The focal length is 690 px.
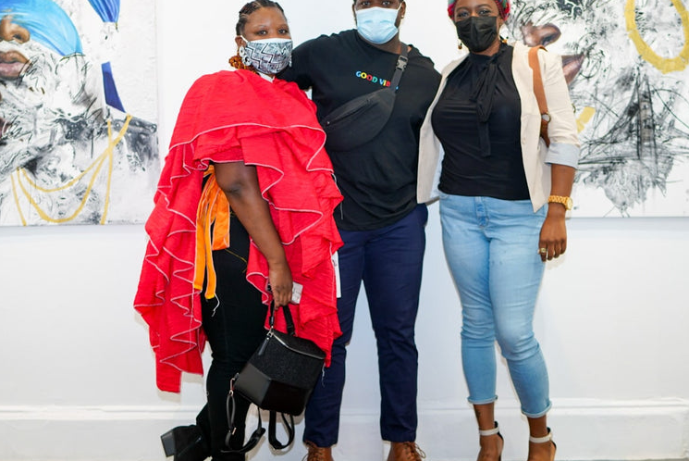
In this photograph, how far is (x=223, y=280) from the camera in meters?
2.18

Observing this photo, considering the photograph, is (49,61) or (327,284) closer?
(327,284)

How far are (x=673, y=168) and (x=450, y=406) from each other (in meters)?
1.31

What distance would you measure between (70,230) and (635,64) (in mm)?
2380

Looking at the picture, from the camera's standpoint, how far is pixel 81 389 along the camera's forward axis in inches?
112

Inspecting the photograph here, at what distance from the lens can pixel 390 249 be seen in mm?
2452

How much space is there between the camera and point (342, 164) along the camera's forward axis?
240cm

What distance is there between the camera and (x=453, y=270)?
8.29ft

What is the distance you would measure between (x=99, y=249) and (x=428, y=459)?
5.25 ft

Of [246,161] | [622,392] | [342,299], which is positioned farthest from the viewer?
[622,392]

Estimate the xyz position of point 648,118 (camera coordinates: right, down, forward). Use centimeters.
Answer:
(121, -45, 280)

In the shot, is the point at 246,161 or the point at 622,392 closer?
the point at 246,161

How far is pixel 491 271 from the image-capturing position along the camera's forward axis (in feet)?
7.95

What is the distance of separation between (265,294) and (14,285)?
1.31 m

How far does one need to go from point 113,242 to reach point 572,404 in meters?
2.00

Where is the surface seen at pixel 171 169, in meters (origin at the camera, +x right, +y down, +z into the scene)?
(-0.55, -0.19, 2.17)

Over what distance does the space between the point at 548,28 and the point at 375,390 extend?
1.61 m

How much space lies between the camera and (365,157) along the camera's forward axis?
2386mm

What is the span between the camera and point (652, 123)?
2805mm

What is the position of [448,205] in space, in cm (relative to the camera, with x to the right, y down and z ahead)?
(37, -9, 249)

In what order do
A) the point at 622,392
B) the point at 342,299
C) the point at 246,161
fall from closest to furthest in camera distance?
the point at 246,161
the point at 342,299
the point at 622,392

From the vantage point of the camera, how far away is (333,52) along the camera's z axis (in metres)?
2.43
